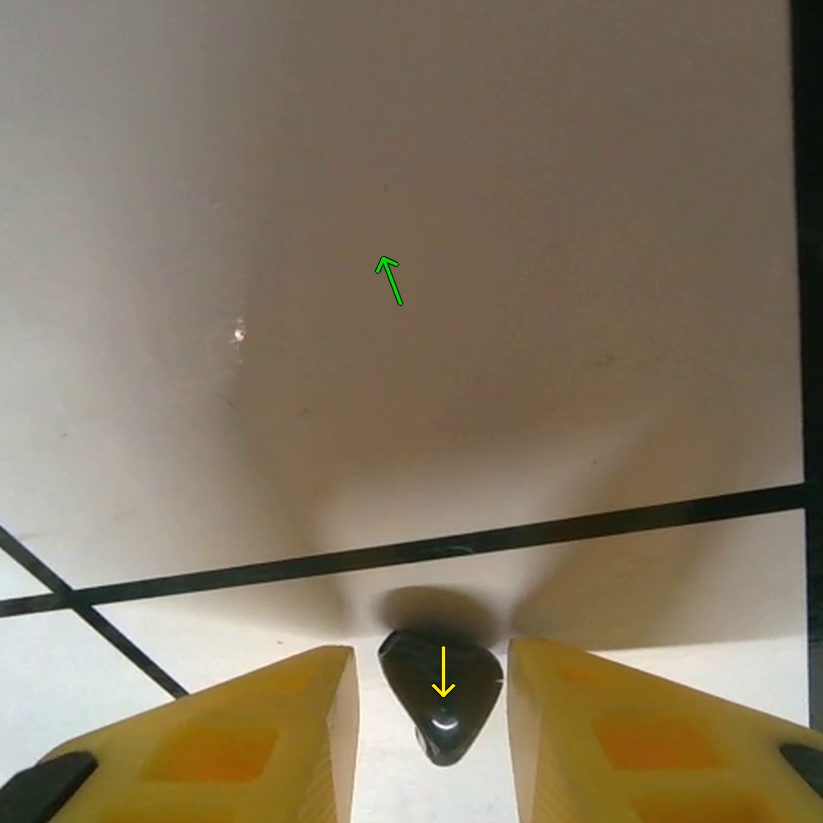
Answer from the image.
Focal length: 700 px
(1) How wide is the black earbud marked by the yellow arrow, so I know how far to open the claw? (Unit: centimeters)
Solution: 1.4 cm
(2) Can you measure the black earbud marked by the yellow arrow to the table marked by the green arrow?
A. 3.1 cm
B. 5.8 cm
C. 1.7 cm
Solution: B. 5.8 cm
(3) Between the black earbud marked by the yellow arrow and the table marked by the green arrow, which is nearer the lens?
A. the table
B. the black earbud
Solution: A. the table
